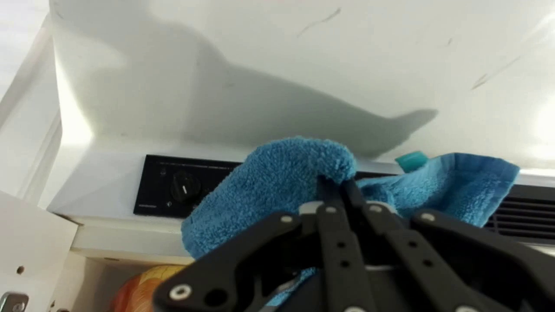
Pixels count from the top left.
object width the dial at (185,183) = 0.024 meters
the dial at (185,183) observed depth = 0.259 meters
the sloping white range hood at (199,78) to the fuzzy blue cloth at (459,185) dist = 0.185 meters
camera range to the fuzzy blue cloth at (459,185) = 0.185 meters
